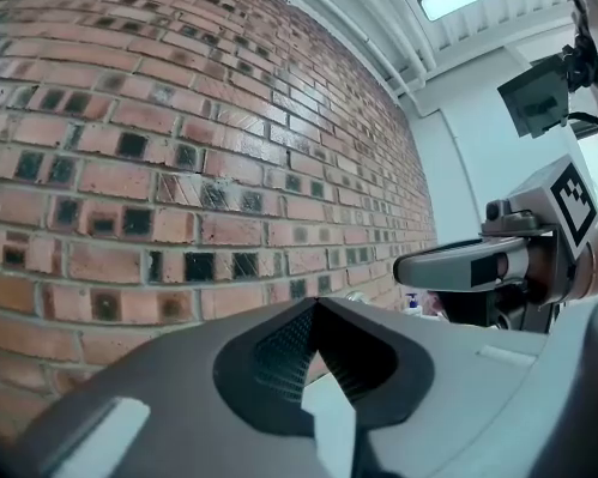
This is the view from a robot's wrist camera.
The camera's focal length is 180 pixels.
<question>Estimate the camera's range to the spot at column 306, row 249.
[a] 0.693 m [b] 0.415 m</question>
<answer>b</answer>
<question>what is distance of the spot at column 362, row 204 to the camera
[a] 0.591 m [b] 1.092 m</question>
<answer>a</answer>
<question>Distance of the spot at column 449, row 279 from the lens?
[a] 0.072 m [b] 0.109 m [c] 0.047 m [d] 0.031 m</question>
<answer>b</answer>
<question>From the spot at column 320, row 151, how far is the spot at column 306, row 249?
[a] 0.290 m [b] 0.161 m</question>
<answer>a</answer>
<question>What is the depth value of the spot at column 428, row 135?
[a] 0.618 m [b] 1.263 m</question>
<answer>b</answer>
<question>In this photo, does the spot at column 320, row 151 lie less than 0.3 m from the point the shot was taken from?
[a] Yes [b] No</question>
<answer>b</answer>
